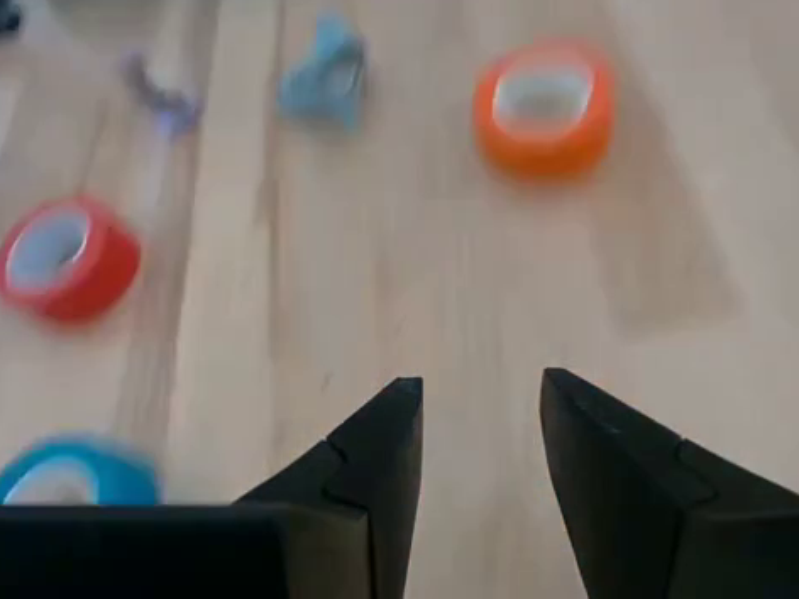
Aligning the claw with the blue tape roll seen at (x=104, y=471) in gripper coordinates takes 0.131 metres left and 0.075 metres down.
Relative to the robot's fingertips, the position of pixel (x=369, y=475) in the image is lower.
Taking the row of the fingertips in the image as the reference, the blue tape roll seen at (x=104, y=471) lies below it.
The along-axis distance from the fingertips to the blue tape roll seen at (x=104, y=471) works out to 0.070 metres.
